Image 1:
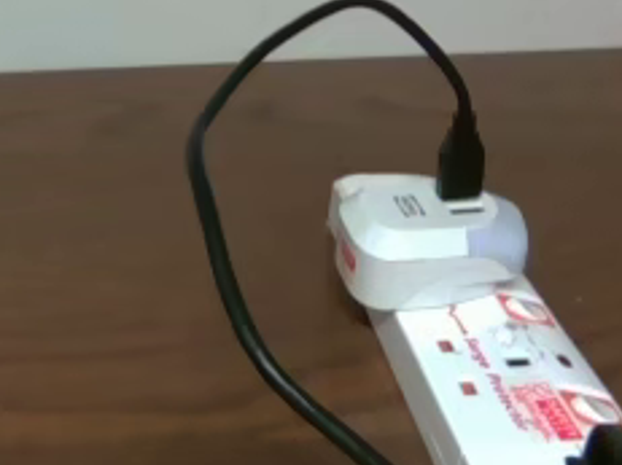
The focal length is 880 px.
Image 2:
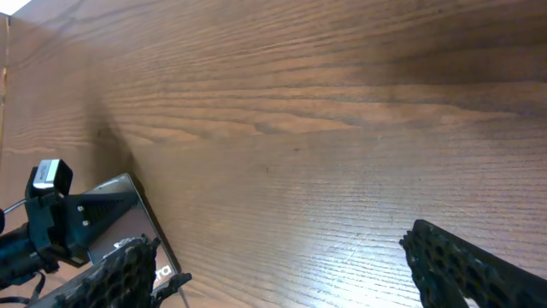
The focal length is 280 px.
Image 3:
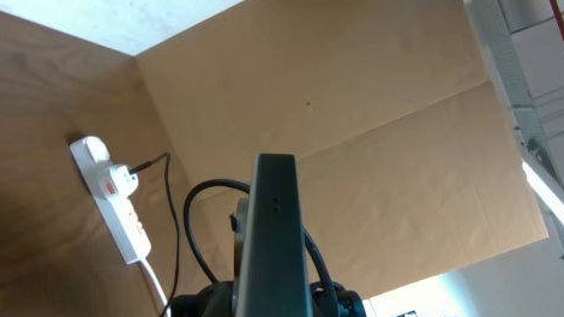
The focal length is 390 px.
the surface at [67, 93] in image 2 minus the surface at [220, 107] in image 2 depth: 0.193 m
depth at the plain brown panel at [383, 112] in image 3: 0.939 m
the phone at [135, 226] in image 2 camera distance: 0.358 m
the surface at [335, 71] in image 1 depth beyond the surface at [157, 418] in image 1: 0.273 m
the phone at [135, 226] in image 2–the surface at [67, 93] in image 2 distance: 0.325 m
